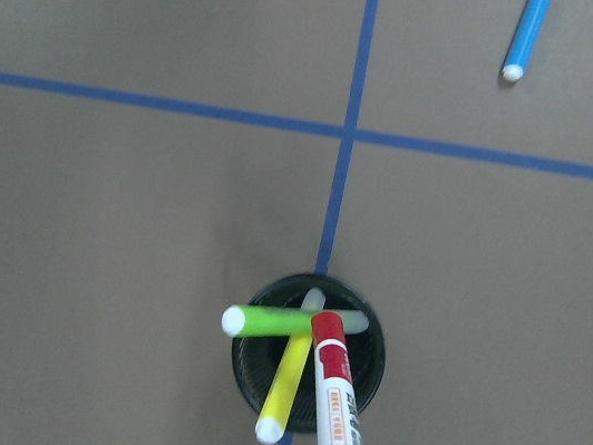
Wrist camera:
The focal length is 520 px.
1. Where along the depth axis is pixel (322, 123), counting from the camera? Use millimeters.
about 423 mm
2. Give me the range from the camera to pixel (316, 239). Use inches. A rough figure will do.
about 16 in
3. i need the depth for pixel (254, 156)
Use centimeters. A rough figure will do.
about 43 cm
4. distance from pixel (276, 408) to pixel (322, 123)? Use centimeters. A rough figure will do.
about 24 cm
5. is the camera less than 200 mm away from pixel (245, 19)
no
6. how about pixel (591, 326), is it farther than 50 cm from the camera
no
